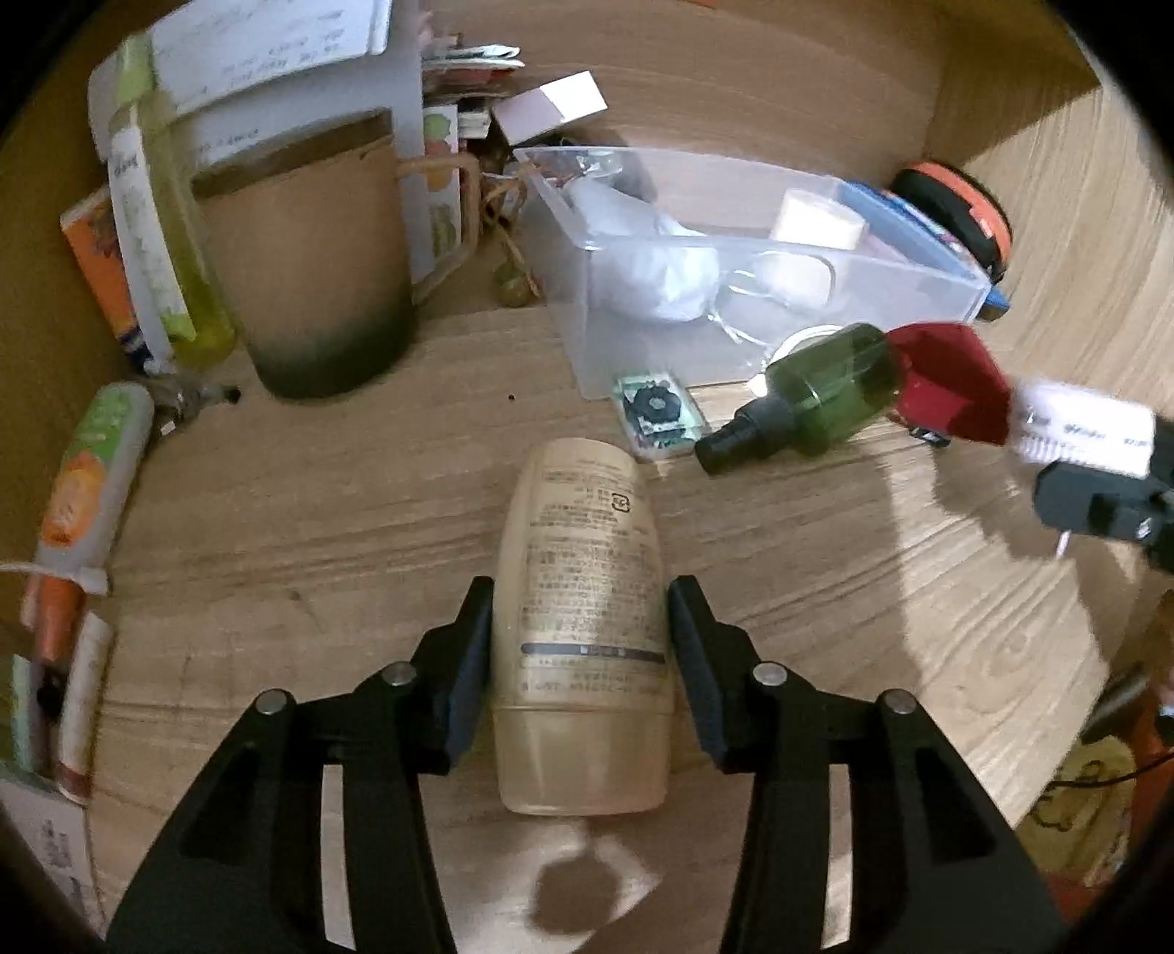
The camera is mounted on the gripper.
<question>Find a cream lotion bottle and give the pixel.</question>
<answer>[580, 580]</answer>
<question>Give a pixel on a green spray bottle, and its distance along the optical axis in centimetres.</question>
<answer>[815, 401], 15 cm</answer>
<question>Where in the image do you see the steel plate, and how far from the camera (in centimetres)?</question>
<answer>not found</answer>
